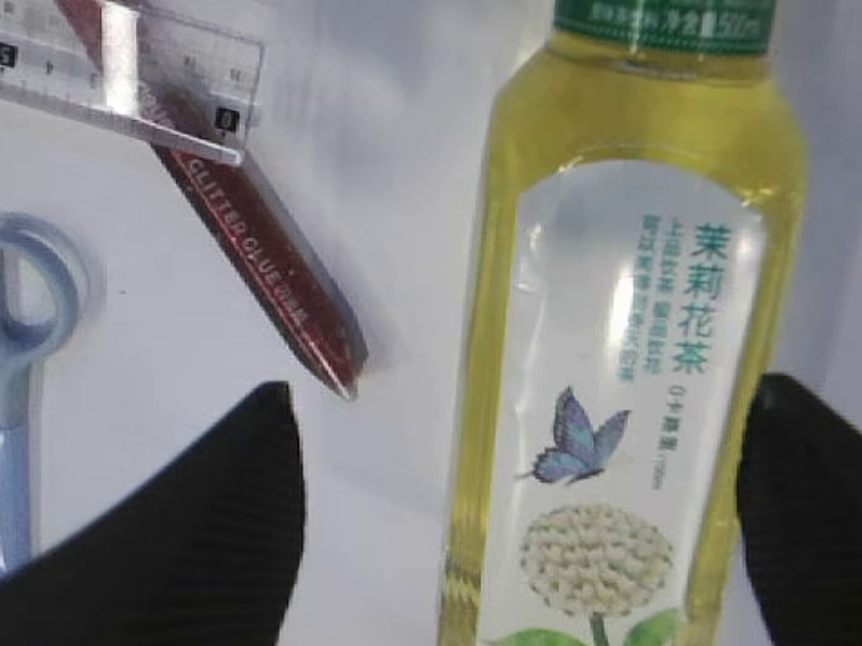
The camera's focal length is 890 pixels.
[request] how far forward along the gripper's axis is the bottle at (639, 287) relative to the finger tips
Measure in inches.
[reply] Approximately 1.4 in.
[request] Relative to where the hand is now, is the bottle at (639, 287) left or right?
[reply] Right.
